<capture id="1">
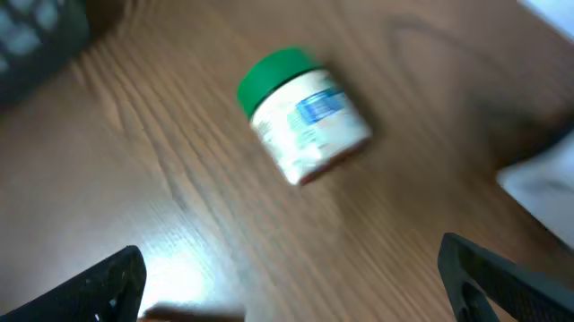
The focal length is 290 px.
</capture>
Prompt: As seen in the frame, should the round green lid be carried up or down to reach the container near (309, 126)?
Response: Down

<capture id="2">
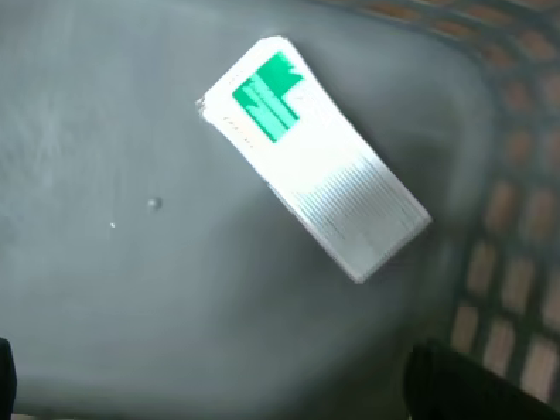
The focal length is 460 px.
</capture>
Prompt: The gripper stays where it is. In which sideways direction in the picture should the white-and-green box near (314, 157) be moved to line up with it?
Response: Left

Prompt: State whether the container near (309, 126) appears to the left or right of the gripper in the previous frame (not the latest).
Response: Right

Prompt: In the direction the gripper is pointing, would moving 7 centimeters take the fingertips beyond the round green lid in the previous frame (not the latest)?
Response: No

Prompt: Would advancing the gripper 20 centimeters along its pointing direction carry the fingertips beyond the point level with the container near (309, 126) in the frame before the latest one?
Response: Yes

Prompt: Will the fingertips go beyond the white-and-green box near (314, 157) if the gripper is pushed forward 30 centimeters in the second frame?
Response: Yes

